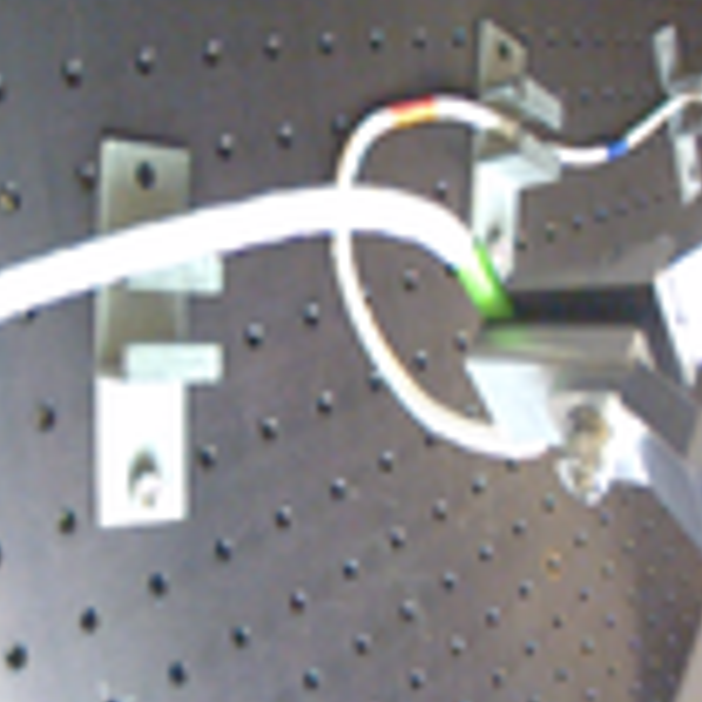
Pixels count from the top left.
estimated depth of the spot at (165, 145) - 22.2 cm
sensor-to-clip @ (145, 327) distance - 21.5 cm
